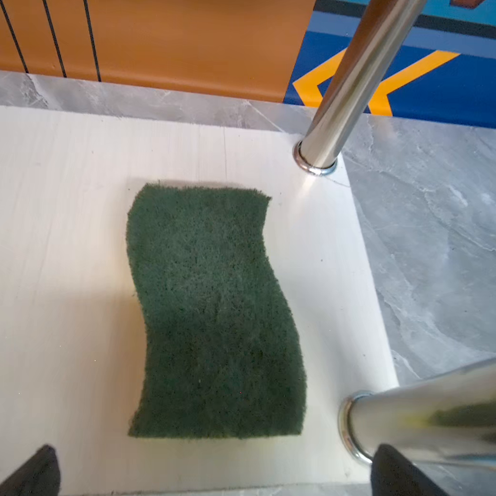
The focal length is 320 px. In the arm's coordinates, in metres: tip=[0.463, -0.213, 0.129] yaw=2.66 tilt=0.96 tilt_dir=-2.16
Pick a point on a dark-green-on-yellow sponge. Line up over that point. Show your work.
Dark-green-on-yellow sponge: pixel (224, 385)
Spot straight below the gripper: (196, 465)
Error right in the picture ≈ 0.007 m
Error up in the picture ≈ 0.026 m
Picture right, in the arm's axes = (cos(yaw), sin(yaw)) = (cos(2.66), sin(2.66)) = (-0.886, 0.463)
Picture up, in the arm's axes = (-sin(yaw), cos(yaw)) = (-0.463, -0.886)
Move = error right × picture right + error up × picture up = 0.007 × (-0.886, 0.463) + 0.026 × (-0.463, -0.886) = (-0.018, -0.020) m
Goal = tip + move = (0.463, -0.213) + (-0.018, -0.020) = (0.445, -0.233) m
Distance to move = √((-0.018)² + (-0.020)²) = 0.027 m
Already lined up (within 0.02 m)? 0.027 ≥ 0.02, so no
